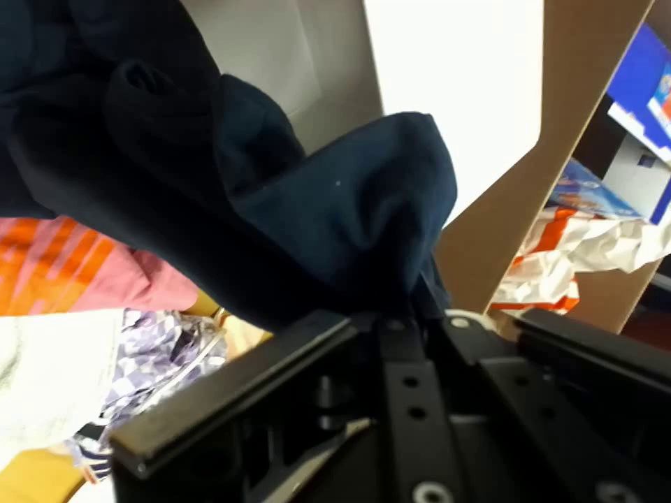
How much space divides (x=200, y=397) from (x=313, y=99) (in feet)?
1.72

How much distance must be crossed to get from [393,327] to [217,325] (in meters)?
0.44

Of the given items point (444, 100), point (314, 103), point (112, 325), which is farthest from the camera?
point (314, 103)

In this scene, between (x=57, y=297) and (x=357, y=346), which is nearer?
(x=357, y=346)

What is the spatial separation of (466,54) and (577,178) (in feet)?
0.91

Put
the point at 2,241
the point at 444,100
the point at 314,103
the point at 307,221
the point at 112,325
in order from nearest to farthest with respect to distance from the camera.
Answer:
the point at 307,221 → the point at 444,100 → the point at 2,241 → the point at 112,325 → the point at 314,103

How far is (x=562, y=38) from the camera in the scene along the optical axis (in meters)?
0.47

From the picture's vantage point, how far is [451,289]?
46.6 centimetres

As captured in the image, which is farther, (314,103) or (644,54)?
(314,103)

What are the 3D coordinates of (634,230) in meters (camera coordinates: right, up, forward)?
(0.358, 0.026, 0.632)

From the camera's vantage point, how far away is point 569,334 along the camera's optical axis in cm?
12.2

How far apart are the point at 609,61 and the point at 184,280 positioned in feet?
1.35

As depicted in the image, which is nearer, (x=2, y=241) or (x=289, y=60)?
(x=2, y=241)

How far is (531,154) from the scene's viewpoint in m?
0.46

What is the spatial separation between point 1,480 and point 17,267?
28.2cm

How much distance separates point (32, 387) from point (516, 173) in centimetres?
45.3

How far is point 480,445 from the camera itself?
0.300 feet

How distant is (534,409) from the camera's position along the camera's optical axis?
92 millimetres

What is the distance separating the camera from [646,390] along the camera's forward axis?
0.346 feet

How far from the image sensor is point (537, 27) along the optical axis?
1.158ft

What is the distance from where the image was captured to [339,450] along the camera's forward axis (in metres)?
0.09

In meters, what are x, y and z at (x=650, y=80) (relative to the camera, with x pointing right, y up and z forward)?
(0.304, 0.165, 0.511)

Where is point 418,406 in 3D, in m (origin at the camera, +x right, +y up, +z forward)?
(0.015, -0.027, 0.091)
